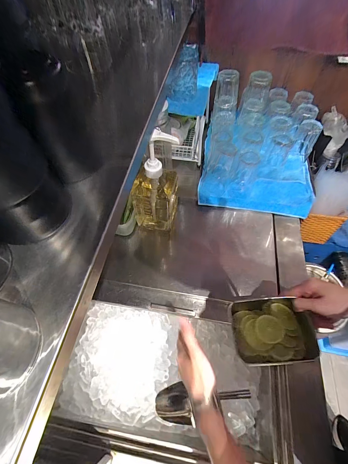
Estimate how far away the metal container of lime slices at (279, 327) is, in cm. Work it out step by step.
Opposite edges: (232, 331), (315, 331)
Real span ≈ 14.8 cm
Apparent span = 315 − 232 = 83 px
Focal length ≈ 230 px
Distance = focal length × real span ÷ apparent span = 230 × 14.8 ÷ 83 = 41.0 cm
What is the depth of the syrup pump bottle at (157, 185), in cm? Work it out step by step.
Opposite edges: (156, 128), (153, 229)
Real span ≈ 24.9 cm
Apparent span = √((156 − 153)² + (229 − 128)²) = 101 px
Distance = focal length × real span ÷ apparent span = 230 × 24.9 ÷ 101 = 56.7 cm
